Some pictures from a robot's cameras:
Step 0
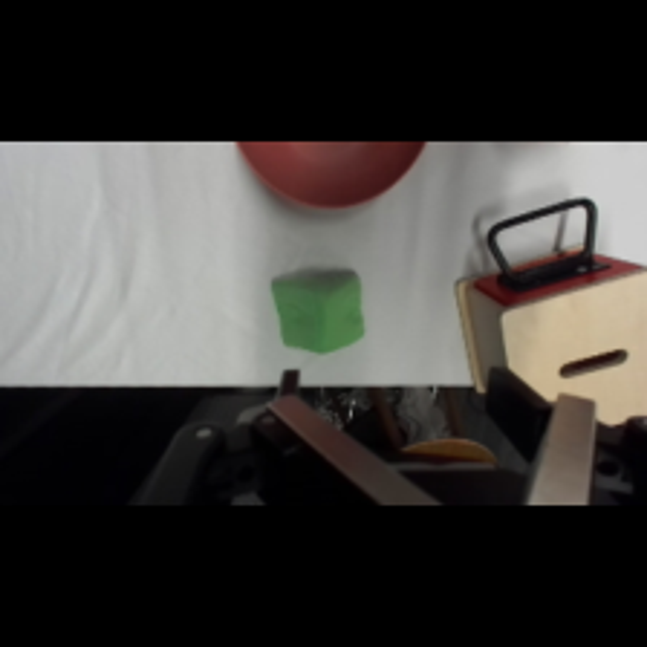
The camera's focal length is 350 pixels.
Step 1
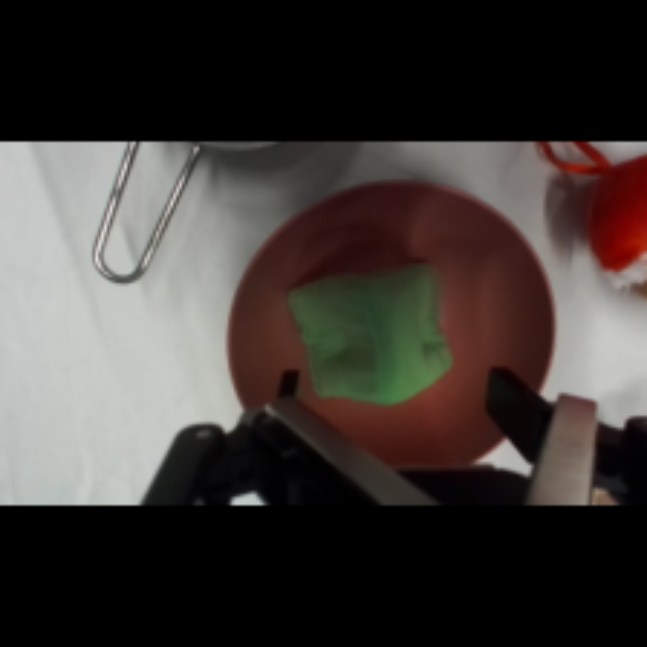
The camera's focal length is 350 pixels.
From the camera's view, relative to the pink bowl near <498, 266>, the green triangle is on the left.
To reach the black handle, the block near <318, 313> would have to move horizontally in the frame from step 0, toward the right.
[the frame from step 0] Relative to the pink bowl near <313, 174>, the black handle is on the right in the image.
